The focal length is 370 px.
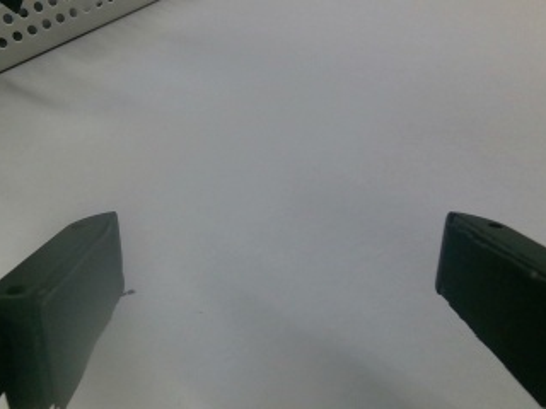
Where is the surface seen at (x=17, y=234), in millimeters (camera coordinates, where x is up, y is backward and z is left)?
(-16, -191, 139)

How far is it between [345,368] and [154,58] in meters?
0.293

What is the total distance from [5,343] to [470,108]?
0.839 feet

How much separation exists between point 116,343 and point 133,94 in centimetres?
19.9

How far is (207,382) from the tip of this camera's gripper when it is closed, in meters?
0.068

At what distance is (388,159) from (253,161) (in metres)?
0.075

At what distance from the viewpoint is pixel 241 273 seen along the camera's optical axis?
0.544ft

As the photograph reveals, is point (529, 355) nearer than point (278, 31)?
Yes

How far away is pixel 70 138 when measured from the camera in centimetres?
24.6

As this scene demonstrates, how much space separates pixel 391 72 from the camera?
27.0 centimetres

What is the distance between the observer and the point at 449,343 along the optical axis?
140 millimetres

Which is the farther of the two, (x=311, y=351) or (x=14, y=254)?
(x=14, y=254)

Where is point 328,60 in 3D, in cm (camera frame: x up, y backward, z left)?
(11.1, -28.9, -4.2)

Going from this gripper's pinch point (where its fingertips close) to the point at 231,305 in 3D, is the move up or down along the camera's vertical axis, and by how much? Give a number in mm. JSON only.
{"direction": "down", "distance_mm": 36}

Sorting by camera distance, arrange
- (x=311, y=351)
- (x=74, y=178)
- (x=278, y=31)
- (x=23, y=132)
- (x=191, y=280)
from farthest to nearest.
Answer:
(x=278, y=31) > (x=23, y=132) > (x=74, y=178) > (x=191, y=280) > (x=311, y=351)

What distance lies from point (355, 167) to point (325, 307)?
0.282 ft

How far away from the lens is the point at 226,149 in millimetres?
226

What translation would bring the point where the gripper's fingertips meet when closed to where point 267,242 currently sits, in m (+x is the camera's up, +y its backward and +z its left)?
(-0.012, -0.064, 0.004)

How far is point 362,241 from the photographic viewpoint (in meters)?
0.174

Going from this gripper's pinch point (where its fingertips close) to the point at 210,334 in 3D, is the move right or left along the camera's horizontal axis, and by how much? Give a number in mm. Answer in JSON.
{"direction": "left", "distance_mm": 26}

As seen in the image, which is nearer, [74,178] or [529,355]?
[529,355]

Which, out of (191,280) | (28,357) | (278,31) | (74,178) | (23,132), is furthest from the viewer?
(278,31)

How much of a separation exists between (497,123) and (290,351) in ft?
0.592

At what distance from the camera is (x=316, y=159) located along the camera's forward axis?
0.702 ft

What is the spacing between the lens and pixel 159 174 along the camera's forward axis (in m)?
0.214

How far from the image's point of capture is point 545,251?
7.7 cm

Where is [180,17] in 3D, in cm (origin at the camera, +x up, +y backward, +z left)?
(19.5, -38.0, 9.8)
